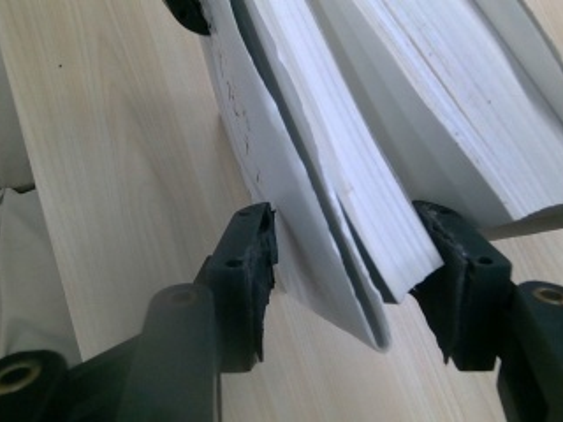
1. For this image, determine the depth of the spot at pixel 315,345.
Approximately 267 mm.
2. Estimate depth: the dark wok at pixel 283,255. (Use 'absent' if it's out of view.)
absent
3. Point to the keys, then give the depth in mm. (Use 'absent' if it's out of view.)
absent
